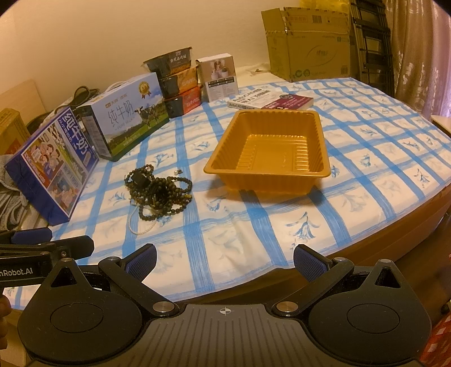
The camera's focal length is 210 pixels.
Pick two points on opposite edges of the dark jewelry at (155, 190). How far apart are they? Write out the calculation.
Actual span ≈ 12.9 cm
Opposite edges: (133, 200), (187, 178)
Span in the image = √((187 − 133)² + (200 − 178)²) = 58 px
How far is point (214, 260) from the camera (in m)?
0.303
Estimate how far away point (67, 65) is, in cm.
92.6
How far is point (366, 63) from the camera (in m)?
1.148
